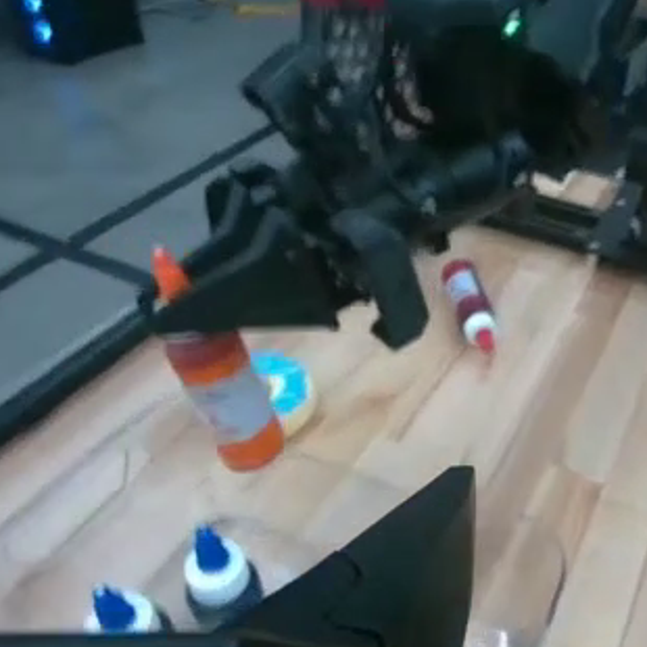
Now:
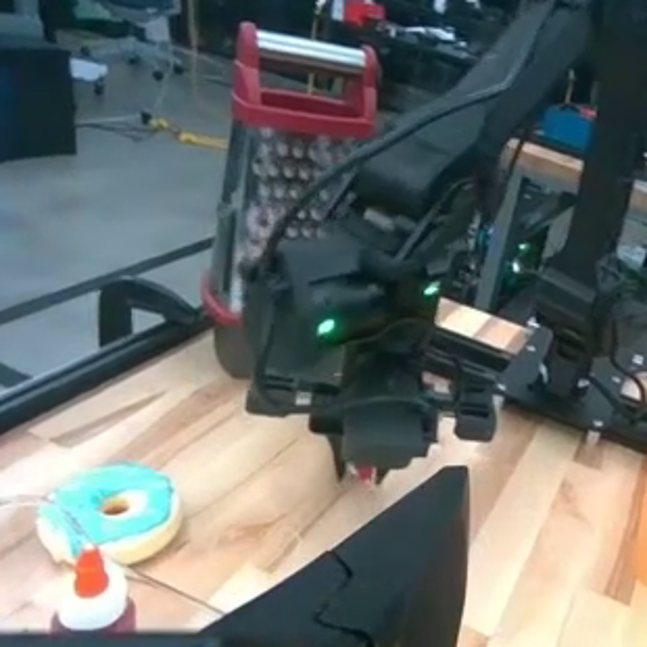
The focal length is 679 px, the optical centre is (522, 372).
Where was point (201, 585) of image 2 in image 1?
[343, 454]
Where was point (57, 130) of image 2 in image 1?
[124, 19]
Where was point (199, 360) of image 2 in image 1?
hidden
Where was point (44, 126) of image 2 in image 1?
[112, 16]
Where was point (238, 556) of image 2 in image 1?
[370, 426]
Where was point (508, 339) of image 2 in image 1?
[595, 195]
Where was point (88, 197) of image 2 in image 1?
[164, 87]
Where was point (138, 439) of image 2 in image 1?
hidden
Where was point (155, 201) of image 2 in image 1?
[226, 83]
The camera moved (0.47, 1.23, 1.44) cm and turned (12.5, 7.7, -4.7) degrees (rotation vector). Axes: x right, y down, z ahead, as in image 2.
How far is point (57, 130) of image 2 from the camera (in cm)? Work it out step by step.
Same point in image 1: (124, 19)
Lens distortion: too large to triangulate
Estimated depth ≈ 336.1 cm
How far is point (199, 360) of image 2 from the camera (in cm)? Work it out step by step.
Same point in image 1: hidden, so can't triangulate
Estimated depth ≈ 67.9 cm
